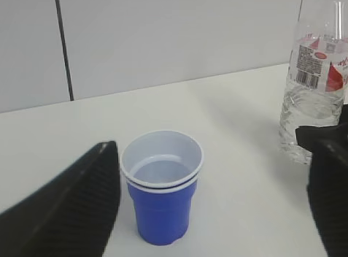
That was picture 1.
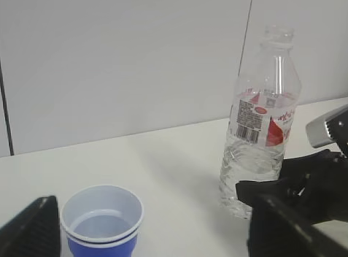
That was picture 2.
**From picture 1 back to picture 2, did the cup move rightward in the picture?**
no

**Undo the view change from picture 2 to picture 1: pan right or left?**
right

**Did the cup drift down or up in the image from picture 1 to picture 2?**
down

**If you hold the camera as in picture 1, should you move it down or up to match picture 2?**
up

